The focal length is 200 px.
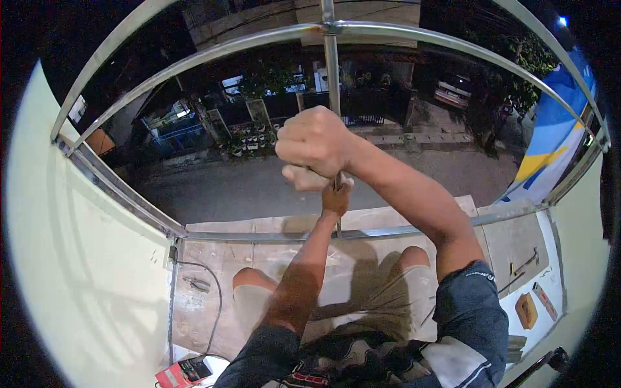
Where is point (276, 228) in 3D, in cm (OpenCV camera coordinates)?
(-18.3, 16.4, 96.7)

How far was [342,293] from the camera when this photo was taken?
754 millimetres

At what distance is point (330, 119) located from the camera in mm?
235

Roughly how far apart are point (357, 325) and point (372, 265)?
340 millimetres

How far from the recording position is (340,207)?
0.469m

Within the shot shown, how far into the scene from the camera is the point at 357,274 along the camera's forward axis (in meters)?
0.754

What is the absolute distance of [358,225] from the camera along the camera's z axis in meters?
0.832

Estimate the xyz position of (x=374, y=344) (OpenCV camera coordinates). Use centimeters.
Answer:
(17.3, 41.9, 42.0)

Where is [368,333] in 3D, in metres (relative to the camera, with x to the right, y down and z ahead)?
(0.154, 0.378, 0.434)

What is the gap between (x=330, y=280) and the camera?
796 mm

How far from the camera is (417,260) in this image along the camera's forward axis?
1.993ft

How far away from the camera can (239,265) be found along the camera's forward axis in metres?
0.893

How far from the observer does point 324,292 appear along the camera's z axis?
758 millimetres

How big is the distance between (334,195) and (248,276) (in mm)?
426
